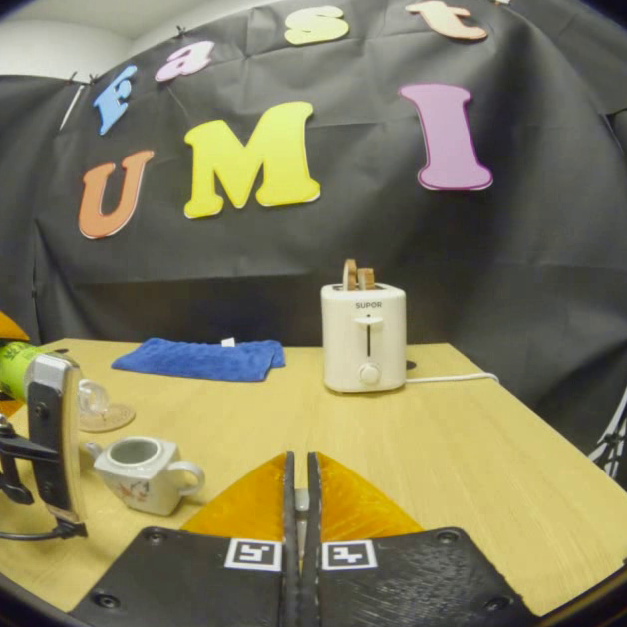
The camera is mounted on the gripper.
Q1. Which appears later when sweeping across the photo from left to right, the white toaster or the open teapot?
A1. the white toaster

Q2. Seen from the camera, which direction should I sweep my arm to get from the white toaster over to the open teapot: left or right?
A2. left

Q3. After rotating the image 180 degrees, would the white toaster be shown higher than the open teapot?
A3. no

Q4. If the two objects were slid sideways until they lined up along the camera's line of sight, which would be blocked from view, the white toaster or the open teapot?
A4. the white toaster

